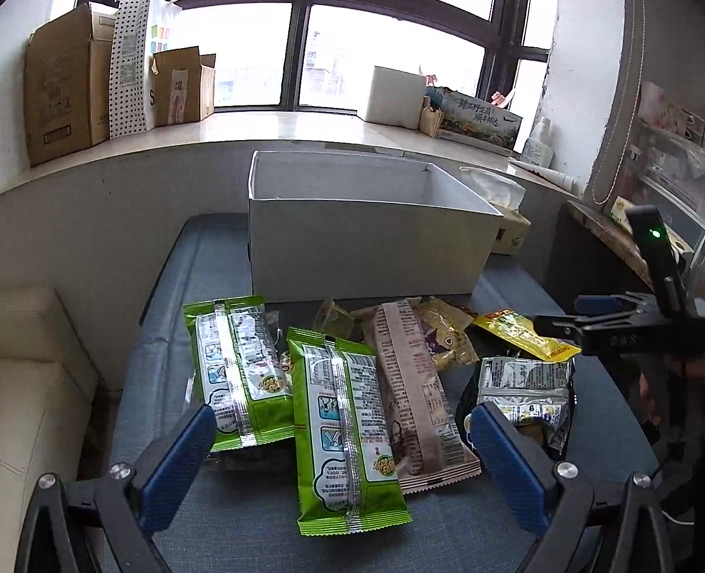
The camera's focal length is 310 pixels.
The difference in camera distance, pixel (338, 55) minus pixel (464, 327), is fifty centimetres.
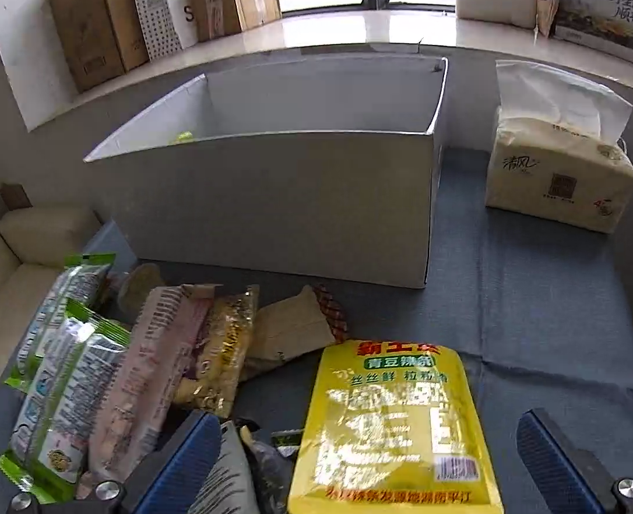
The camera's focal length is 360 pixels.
The difference in camera distance, pixel (366, 53) minus pixel (193, 256), is six centimetres.
